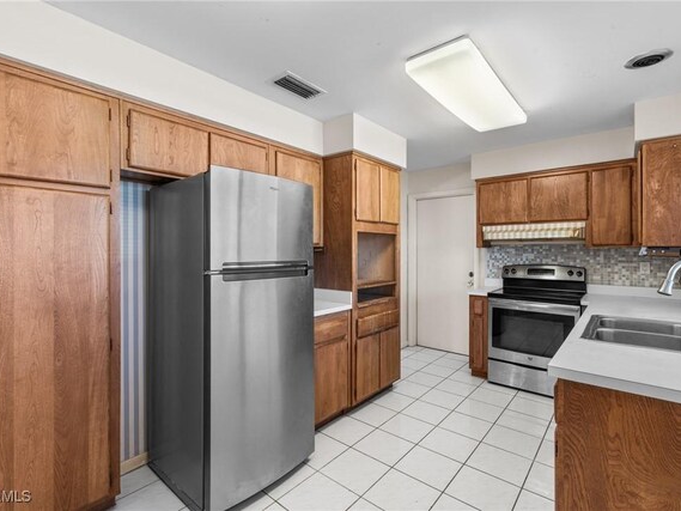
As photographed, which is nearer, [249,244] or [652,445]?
[652,445]

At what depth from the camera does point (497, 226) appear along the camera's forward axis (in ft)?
12.5

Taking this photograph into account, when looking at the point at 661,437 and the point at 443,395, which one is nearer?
the point at 661,437

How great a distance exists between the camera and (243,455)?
1.80 meters

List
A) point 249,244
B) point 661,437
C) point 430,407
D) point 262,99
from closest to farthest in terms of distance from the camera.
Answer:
point 661,437, point 249,244, point 262,99, point 430,407

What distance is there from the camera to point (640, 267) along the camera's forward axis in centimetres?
326

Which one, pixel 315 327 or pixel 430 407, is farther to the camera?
pixel 430 407

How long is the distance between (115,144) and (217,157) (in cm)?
60

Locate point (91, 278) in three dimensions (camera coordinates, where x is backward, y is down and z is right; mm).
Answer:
(-1678, 113, -1241)

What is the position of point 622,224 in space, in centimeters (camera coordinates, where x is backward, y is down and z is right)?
(-311, -28, 250)

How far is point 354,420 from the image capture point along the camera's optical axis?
2775 millimetres

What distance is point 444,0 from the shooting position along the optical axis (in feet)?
5.02

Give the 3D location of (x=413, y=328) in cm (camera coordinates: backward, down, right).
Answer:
(-482, 102, 101)

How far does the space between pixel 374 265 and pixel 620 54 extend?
2381 mm

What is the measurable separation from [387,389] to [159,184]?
268 centimetres

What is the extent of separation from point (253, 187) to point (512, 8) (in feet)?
4.89

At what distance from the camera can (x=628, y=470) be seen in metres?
1.27

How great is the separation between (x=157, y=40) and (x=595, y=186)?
12.0 ft

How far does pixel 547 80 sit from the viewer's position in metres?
2.28

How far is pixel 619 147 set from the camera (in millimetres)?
3139

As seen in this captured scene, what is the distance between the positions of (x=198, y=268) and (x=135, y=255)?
0.73 m

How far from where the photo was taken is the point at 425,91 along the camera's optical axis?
2360 millimetres

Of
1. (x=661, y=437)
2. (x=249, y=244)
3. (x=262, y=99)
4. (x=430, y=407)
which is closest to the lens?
(x=661, y=437)
